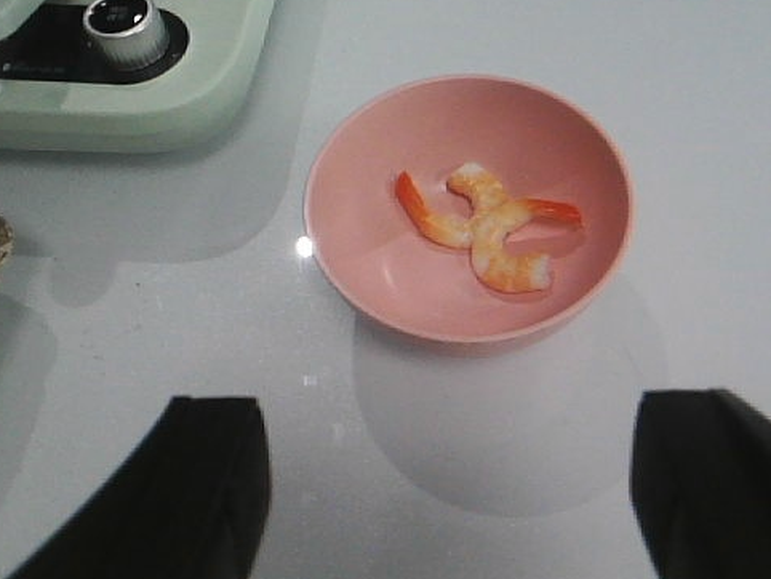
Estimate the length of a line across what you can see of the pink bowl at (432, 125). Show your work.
Physical span: about 13.1 cm
Opposite edges: (304, 209), (631, 209)
Apparent span = 631 - 304 = 327 px
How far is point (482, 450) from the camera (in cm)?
32.4
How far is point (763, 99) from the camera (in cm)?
42.2
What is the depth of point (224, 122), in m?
0.381
